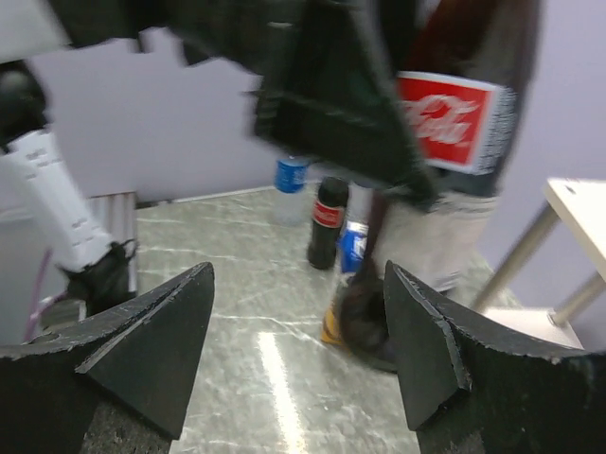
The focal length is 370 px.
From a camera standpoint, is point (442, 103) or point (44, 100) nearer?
point (442, 103)

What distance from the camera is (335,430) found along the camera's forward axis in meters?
0.542

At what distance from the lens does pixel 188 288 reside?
118mm

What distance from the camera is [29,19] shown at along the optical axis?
24.7 cm

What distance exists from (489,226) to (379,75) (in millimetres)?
754

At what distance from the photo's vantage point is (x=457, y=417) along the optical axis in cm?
7.2

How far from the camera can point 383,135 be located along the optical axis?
15.3 cm

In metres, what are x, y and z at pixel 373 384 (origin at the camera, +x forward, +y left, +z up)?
(0.596, -0.102, -0.256)

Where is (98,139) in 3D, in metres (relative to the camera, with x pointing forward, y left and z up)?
(0.728, 0.416, 0.169)

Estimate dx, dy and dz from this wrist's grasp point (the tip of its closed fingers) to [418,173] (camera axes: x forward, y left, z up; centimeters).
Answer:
(0.1, -4.9, 3.9)

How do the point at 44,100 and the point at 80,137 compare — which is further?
the point at 80,137

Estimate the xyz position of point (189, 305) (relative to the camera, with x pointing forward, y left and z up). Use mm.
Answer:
(119, 39, -26)

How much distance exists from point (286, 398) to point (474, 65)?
0.544 metres

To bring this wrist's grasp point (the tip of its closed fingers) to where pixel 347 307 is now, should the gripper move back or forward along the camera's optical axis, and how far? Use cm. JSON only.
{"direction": "forward", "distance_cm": 5.6}

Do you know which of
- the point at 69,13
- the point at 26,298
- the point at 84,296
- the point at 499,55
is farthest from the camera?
the point at 26,298

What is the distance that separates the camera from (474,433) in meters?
0.069

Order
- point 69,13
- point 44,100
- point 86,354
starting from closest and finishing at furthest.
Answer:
point 86,354
point 69,13
point 44,100

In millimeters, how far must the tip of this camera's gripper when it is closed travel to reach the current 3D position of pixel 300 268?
601

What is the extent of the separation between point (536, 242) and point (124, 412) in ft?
1.698

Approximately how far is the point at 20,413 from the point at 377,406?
0.593 meters

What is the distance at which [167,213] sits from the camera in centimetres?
81.7

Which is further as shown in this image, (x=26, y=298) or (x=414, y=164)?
(x=26, y=298)

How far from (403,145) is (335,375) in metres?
0.526

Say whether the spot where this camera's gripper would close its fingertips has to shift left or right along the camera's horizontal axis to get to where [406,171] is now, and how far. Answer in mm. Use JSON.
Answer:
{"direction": "right", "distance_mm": 45}

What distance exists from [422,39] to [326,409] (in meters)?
0.536

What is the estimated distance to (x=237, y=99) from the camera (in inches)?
30.24

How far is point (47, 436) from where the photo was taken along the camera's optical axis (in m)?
0.061
